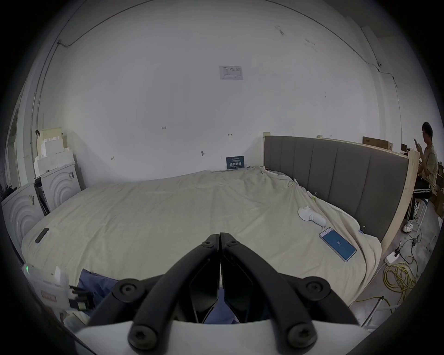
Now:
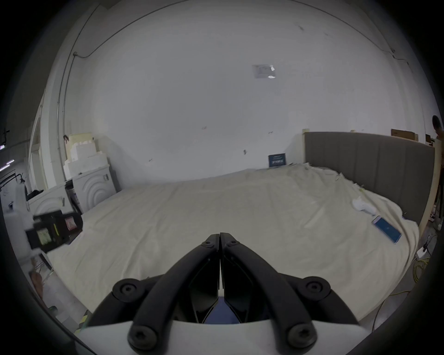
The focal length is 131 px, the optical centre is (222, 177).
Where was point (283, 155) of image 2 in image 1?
[241, 157]
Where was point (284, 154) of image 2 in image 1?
[242, 157]
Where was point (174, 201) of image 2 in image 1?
[127, 202]
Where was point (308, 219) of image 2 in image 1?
[244, 227]
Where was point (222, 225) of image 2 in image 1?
[163, 228]
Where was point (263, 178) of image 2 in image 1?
[215, 181]
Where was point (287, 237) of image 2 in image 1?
hidden
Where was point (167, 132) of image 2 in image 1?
[128, 130]
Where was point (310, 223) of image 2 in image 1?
[245, 232]
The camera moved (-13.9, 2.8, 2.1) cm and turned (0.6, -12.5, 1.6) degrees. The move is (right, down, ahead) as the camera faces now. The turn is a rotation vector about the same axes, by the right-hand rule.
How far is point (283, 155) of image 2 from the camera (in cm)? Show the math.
Match in image 1: (241, 157)
Lens distortion: too large to triangulate
Depth by eye ≈ 120.3 cm
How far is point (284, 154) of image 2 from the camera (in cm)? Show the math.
Match in image 1: (242, 157)
Lens distortion: too large to triangulate
Depth by eye ≈ 120.1 cm
